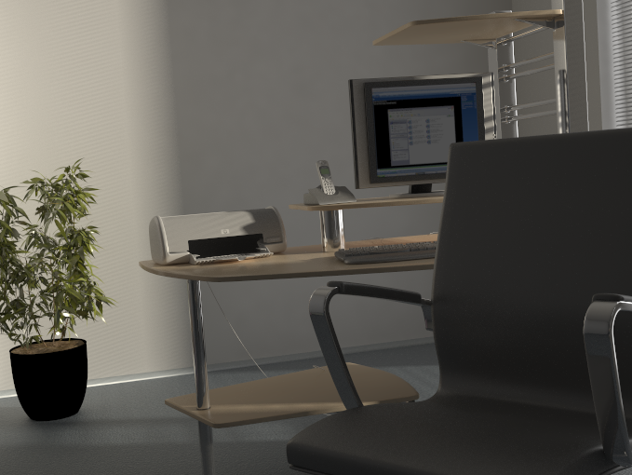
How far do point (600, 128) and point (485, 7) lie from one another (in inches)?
43.0

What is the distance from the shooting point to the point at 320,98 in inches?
174

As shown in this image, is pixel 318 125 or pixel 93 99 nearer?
pixel 93 99

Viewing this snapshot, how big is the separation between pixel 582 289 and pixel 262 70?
3.01 m

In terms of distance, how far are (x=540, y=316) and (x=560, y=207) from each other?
22 cm

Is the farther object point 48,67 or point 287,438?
point 48,67

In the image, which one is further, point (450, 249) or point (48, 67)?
point (48, 67)

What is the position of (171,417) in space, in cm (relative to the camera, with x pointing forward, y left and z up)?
(353, 62, -77)

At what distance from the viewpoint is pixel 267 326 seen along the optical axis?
14.5 feet

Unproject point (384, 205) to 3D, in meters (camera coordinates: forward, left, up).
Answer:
(2.70, -0.22, 0.10)

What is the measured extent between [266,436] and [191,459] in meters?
0.33

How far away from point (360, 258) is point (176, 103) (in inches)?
85.7

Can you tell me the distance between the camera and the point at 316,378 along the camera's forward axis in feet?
9.51

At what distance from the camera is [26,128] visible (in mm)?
4043

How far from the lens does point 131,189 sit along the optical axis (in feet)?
13.8

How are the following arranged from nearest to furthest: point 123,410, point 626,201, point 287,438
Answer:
1. point 626,201
2. point 287,438
3. point 123,410

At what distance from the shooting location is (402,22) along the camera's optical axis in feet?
14.8

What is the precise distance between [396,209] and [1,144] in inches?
82.1

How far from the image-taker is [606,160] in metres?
1.63

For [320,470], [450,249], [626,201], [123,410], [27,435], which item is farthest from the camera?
[123,410]

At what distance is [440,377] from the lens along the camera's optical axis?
184cm

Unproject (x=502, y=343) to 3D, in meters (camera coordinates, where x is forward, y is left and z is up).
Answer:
(1.71, -0.38, -0.22)

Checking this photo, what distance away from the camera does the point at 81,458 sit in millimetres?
3074
